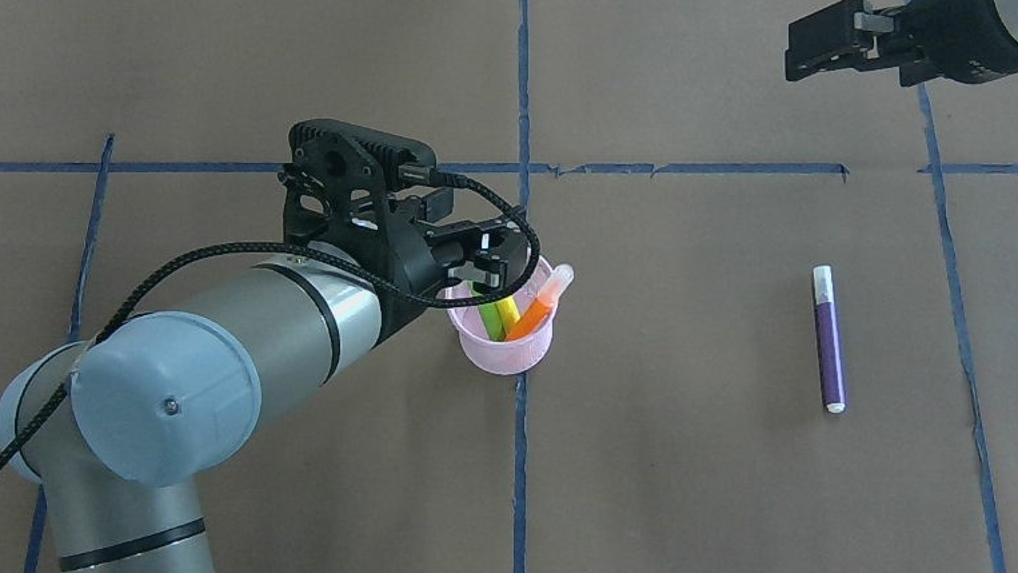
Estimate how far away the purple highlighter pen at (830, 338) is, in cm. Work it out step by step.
Edge pixels: (824, 264), (836, 413)
Actual size: about 13.6 cm
Apparent size = sqrt((836 - 824)^2 + (413 - 264)^2) = 149 px
Focal length: about 930 px
Distance from the camera = focal length * actual size / apparent size = 930 * 13.6 / 149 = 84.9 cm
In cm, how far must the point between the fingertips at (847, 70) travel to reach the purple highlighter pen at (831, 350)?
27.6
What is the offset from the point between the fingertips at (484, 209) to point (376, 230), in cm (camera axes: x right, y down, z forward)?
-5.0, 2.5, -17.3
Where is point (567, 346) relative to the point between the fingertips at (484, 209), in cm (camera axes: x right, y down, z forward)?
6.5, 11.2, 13.5
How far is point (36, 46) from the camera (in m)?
0.939
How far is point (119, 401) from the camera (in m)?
0.416
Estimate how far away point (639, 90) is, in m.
0.932
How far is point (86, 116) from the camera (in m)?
0.910
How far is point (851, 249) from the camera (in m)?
0.871
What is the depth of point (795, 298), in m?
0.855
